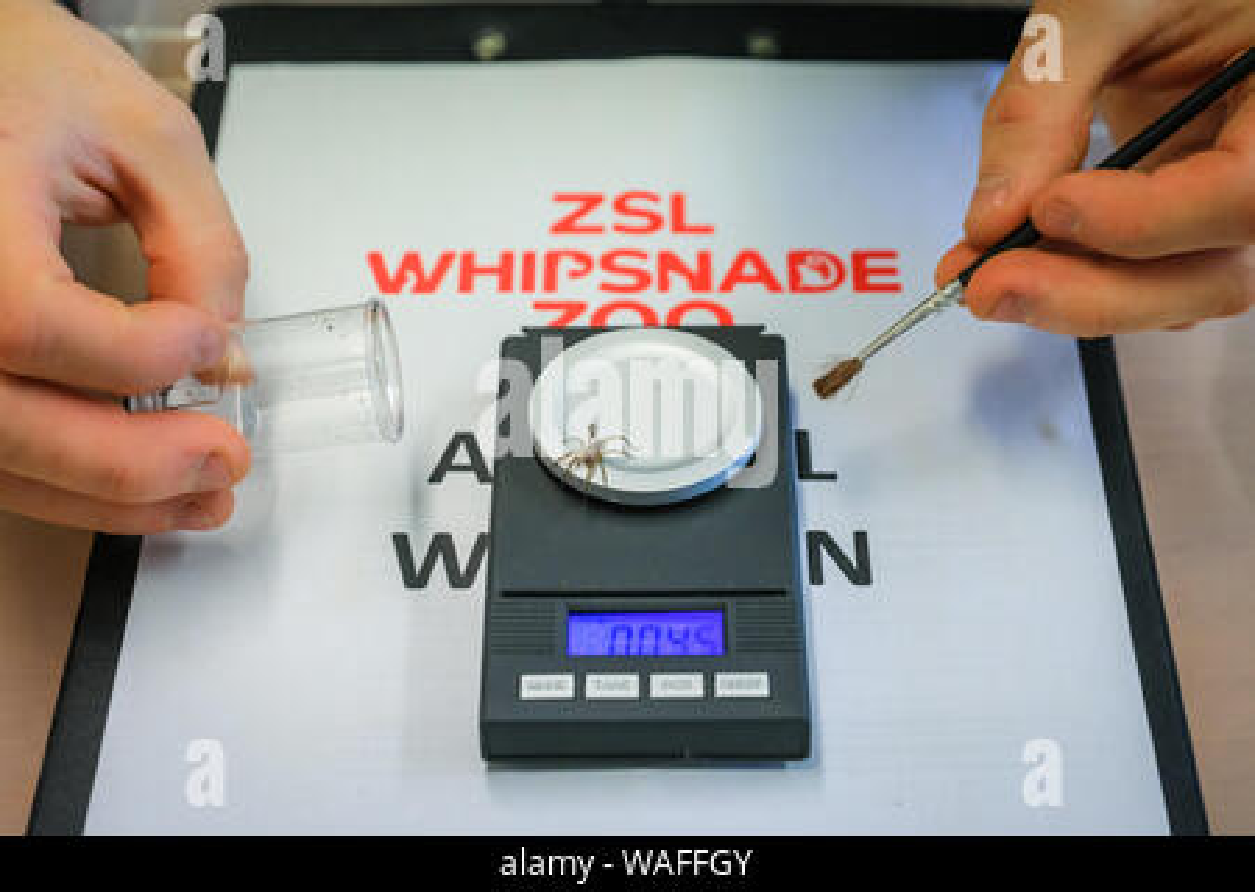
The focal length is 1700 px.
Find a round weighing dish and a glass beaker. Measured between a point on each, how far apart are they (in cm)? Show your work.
Round weighing dish: at (645, 416), depth ≈ 50.8 cm
Glass beaker: at (302, 380), depth ≈ 53.8 cm
Gap across the image ≈ 10.9 cm
Depth gap = 53.8 − 50.8 = 3.0 cm
Straight-line distance = √(gap across the image² + depth gap²) = √(10.9² + 3.0²) = 11.3 cm
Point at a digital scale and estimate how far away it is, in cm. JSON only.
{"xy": [642, 556], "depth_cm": 49.5}
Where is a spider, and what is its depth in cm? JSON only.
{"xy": [592, 455], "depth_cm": 50.0}
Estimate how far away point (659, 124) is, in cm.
62.5
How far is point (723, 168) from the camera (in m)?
0.61
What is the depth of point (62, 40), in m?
0.53
